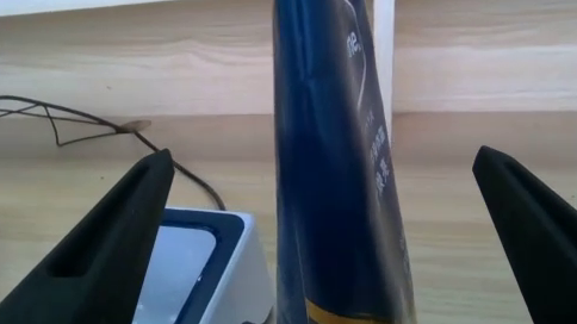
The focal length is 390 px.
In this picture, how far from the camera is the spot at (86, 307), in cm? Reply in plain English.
The spot at (86, 307) is at a depth of 7.0cm.
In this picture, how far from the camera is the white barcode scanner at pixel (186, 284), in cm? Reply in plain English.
The camera's distance to the white barcode scanner at pixel (186, 284) comes out to 16.3cm.
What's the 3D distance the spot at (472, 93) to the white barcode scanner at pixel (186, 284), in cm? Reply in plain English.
The distance from the spot at (472, 93) to the white barcode scanner at pixel (186, 284) is 38.0cm.
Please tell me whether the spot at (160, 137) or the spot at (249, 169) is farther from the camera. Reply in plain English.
Between the spot at (160, 137) and the spot at (249, 169), the one lying at greater depth is the spot at (160, 137).
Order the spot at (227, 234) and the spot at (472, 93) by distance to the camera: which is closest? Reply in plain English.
Looking at the spot at (227, 234) and the spot at (472, 93), the camera sits closer to the spot at (227, 234).
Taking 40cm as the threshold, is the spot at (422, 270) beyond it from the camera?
No
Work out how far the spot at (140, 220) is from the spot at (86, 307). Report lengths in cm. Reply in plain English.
The Euclidean distance from the spot at (140, 220) to the spot at (86, 307) measures 2.7cm.
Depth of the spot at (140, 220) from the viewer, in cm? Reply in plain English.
Along the camera's viewing axis, the spot at (140, 220) is 9.5cm out.
